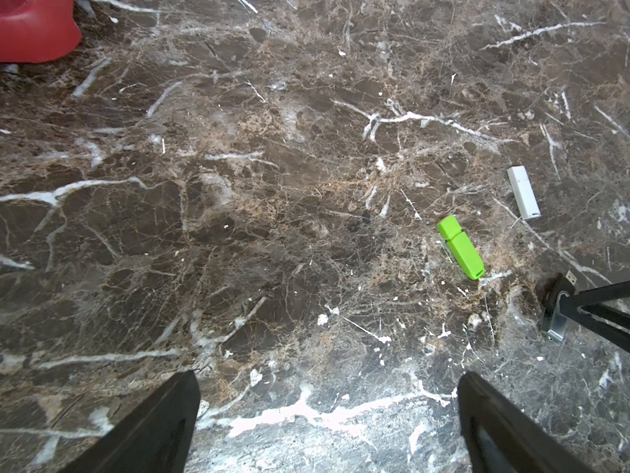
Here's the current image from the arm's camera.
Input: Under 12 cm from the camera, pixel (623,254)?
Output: no
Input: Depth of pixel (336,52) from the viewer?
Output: roughly 27.7 cm
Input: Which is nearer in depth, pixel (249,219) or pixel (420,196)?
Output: pixel (249,219)
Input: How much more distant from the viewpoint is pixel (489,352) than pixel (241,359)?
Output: roughly 4.1 cm
